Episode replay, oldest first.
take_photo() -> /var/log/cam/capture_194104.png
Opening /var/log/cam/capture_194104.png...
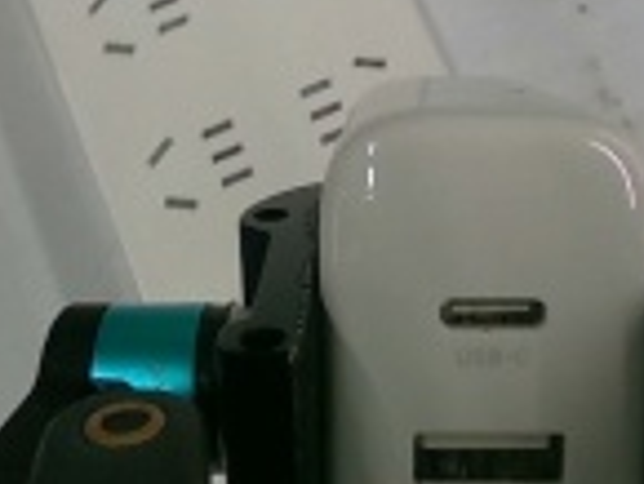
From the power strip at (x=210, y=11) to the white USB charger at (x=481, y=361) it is 7 in.
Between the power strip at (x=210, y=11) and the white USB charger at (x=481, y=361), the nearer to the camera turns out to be the white USB charger.
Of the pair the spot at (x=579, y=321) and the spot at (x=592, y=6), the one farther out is the spot at (x=592, y=6).
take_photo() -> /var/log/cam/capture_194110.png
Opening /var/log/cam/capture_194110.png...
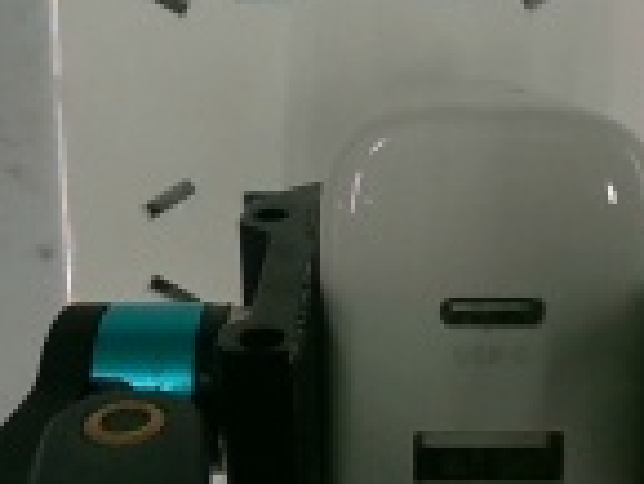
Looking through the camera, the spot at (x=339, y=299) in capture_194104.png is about 3 in away.
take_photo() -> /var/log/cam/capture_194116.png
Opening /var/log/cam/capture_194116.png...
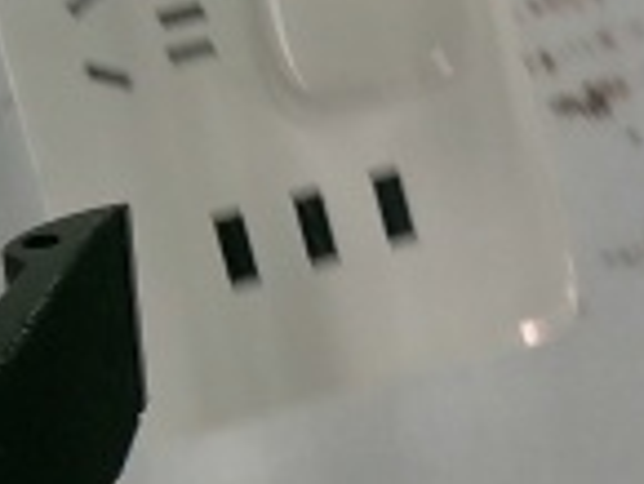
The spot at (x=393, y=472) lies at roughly 8 in from the camera.
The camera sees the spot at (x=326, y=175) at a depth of 6 in.
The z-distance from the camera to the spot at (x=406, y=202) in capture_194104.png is 3 in.
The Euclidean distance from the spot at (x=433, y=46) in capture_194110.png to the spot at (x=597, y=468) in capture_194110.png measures 3 in.
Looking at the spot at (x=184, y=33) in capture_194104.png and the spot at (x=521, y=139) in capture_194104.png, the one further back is the spot at (x=184, y=33) in capture_194104.png.
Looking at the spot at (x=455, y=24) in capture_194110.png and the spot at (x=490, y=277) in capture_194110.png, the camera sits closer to the spot at (x=490, y=277) in capture_194110.png.
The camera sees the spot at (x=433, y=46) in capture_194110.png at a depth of 5 in.
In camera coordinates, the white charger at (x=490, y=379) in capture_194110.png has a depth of 3 in.
